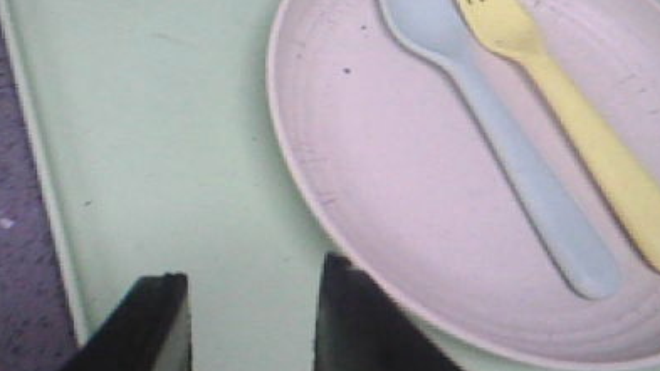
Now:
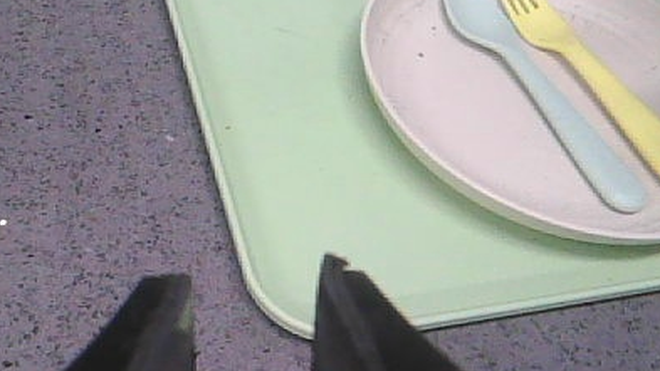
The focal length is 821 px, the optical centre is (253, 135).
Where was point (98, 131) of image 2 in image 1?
out of view
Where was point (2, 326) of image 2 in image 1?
out of view
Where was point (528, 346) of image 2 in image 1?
out of view
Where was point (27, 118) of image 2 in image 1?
out of view
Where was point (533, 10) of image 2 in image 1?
out of view
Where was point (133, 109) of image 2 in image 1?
out of view
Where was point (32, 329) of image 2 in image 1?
out of view
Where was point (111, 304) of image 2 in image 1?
out of view
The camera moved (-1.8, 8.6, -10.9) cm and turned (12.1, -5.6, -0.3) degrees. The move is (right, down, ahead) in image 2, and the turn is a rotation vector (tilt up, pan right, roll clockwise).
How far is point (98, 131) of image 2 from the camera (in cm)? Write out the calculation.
Match in image 1: out of view, so can't triangulate
Estimated depth ≈ 37.1 cm
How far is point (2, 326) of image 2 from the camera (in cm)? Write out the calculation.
Match in image 1: out of view, so can't triangulate
Estimated depth ≈ 30.3 cm
